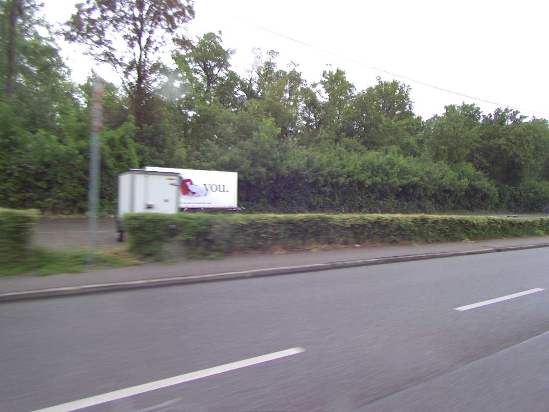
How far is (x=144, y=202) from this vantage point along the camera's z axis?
9454 millimetres

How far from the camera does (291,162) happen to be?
1118 inches

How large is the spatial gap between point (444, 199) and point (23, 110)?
4510cm

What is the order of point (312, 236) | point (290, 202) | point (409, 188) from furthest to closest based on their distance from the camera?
point (409, 188) → point (290, 202) → point (312, 236)

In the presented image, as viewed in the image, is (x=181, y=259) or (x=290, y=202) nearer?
(x=181, y=259)

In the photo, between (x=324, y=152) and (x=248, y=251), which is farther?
(x=324, y=152)

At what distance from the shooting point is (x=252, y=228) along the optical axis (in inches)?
346

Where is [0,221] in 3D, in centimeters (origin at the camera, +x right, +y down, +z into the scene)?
(-486, 27, 595)

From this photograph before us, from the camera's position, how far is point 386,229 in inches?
458

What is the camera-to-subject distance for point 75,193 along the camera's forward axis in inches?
693

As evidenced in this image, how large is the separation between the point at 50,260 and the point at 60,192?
1245 centimetres

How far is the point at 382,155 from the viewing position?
37.5m

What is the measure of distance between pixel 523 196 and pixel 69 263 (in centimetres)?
7708

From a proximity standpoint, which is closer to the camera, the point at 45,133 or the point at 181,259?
the point at 181,259

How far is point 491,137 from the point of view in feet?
184

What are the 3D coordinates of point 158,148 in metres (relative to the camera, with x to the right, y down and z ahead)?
(-8.15, -3.86, 23.62)

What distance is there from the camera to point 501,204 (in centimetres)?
6236

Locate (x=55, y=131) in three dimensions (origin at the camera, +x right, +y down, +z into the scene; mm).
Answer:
(-12588, -4125, 19344)

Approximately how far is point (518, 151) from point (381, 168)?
3358 cm

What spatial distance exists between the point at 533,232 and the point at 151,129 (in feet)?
76.7

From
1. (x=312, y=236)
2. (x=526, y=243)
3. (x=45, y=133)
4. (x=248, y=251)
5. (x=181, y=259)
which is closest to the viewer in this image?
(x=181, y=259)

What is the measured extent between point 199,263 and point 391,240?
712cm

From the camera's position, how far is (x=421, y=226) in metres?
12.6
